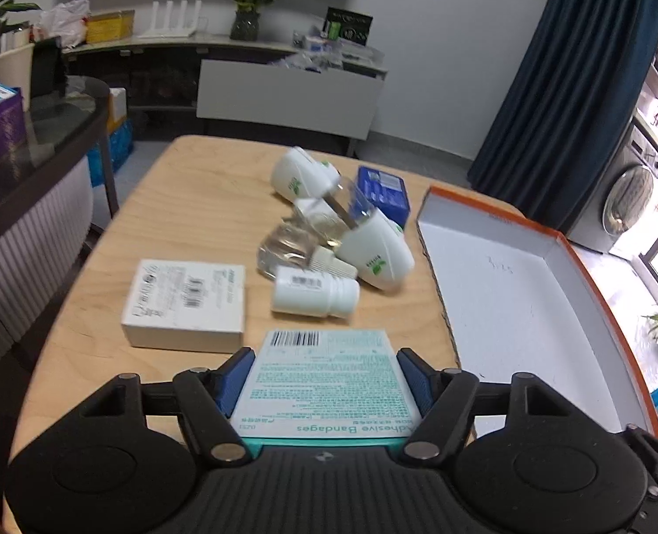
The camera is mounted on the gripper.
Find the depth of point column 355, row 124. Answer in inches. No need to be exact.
~42 inches
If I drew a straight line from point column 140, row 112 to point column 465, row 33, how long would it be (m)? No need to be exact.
~1.50 metres
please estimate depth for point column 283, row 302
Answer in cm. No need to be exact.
~21 centimetres
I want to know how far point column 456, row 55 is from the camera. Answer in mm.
~1237 millimetres
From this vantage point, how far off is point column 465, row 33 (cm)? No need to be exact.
~115 centimetres
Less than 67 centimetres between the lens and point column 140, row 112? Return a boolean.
false
